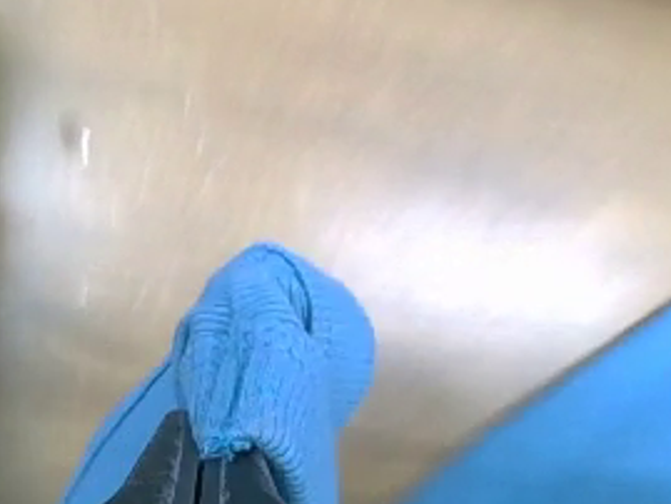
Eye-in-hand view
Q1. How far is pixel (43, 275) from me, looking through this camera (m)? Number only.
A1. 0.302

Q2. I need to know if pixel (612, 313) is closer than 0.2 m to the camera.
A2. nope

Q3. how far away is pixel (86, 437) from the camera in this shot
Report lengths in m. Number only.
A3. 0.303

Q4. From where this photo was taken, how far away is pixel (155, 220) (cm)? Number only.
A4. 31.2

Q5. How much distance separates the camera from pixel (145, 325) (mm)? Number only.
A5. 310

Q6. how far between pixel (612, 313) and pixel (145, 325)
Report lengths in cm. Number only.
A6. 16.3

